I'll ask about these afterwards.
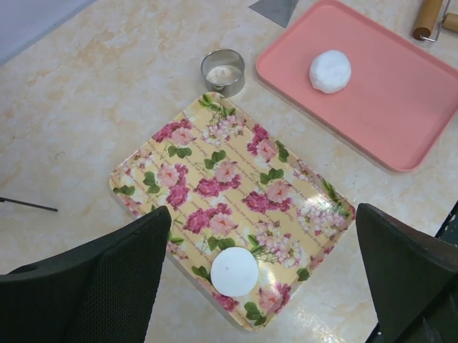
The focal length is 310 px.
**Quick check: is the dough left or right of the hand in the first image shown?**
right

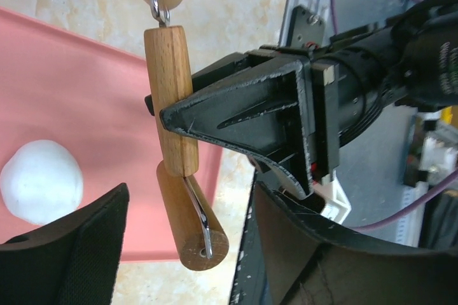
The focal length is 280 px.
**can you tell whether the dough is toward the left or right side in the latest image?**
left

